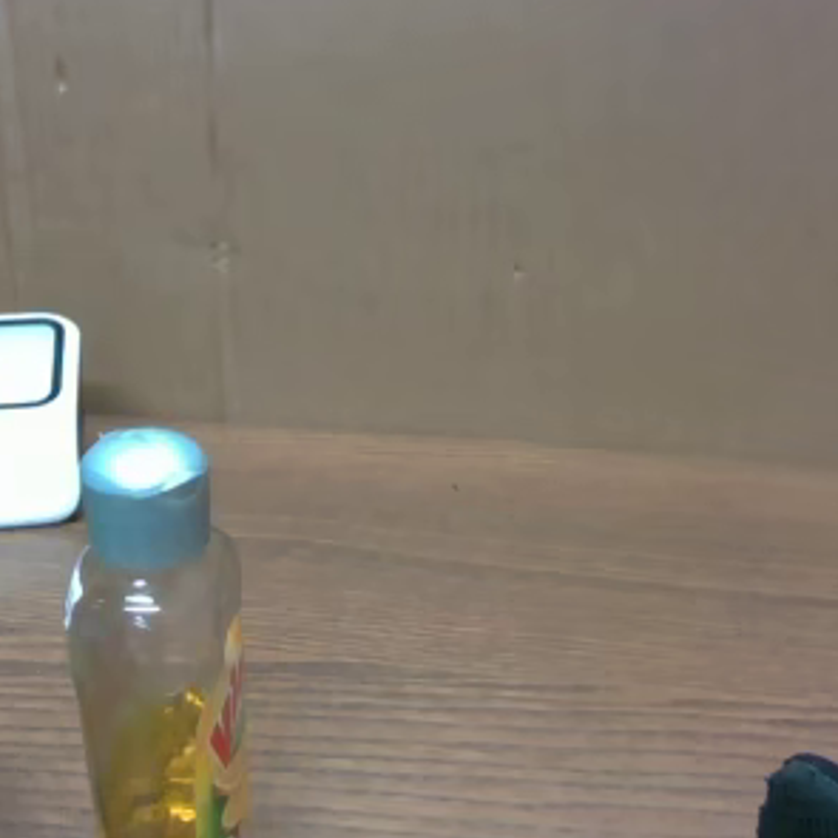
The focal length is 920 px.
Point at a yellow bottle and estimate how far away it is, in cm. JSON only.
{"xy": [151, 592], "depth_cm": 22.5}
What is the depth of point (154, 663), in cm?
22.7
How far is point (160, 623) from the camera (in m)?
0.226
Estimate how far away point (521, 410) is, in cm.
61.9
